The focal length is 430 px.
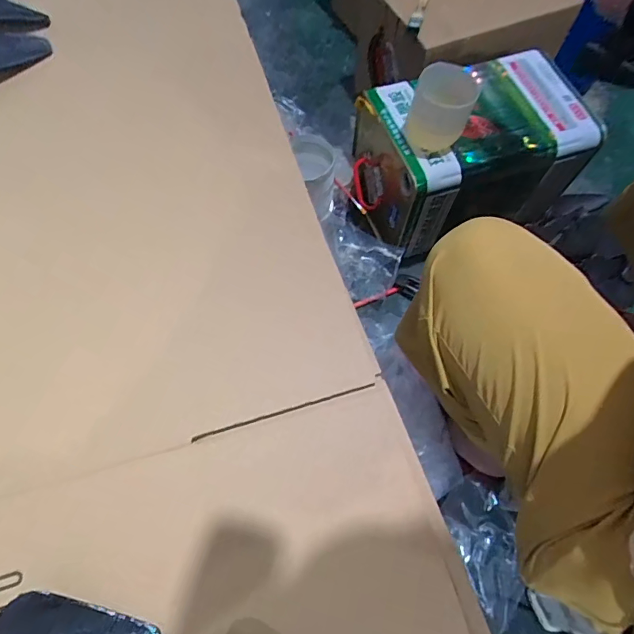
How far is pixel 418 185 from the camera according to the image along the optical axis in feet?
2.210

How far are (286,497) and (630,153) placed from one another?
128.1cm

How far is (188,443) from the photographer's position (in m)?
0.330

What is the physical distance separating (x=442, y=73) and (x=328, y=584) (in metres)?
0.702

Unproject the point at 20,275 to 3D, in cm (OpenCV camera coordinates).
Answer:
(-26.7, -3.7, 38.6)

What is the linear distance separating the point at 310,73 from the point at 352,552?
47.65 inches

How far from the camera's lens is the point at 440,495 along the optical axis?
2.043ft

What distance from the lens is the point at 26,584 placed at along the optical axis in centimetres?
29.1

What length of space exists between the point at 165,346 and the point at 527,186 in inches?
29.24

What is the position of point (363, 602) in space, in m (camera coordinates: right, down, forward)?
(0.032, 0.195, 0.294)

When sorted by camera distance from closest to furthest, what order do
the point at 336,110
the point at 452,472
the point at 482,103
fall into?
1. the point at 452,472
2. the point at 482,103
3. the point at 336,110

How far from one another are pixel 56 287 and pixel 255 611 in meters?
0.313

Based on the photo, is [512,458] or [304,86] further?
[304,86]

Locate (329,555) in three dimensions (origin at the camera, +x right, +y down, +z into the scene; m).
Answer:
(0.009, 0.168, 0.302)

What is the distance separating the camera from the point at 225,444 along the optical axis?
1.080 ft

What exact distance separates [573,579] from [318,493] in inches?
8.83

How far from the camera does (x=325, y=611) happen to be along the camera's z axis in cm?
29.1

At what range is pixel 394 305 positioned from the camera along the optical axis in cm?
83.5

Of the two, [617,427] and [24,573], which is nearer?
[24,573]

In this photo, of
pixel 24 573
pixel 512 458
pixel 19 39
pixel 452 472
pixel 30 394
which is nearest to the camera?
pixel 24 573

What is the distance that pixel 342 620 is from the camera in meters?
0.289

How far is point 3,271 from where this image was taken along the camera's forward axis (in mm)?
388

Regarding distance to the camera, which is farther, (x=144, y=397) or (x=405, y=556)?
(x=144, y=397)
